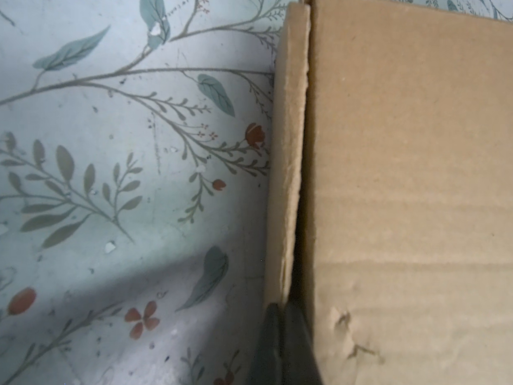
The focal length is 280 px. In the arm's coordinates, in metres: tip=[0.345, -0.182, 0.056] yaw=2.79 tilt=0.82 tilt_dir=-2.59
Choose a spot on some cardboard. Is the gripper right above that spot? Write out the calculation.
Cardboard: at (485, 230)
Going straight down, the gripper lands at: (227, 289)
Gap right in the picture ≈ 0.076 m
Gap up in the picture ≈ 0.027 m
Picture right, in the arm's axes = (cos(yaw), sin(yaw)) = (cos(2.79), sin(2.79)) = (-0.939, 0.344)
Picture up, in the arm's axes = (-sin(yaw), cos(yaw)) = (-0.344, -0.939)
Move = gap right * picture right + gap up * picture up = 0.076 * (-0.939, 0.344) + 0.027 * (-0.344, -0.939) = (-0.081, 0.001) m
New position = tip + move = (0.345, -0.182) + (-0.081, 0.001) = (0.264, -0.181) m
Length of the move = sqrt((-0.081)^2 + 0.001^2) = 0.081 m
Lined up (within 0.02 m)? 0.081 >= 0.02, so no
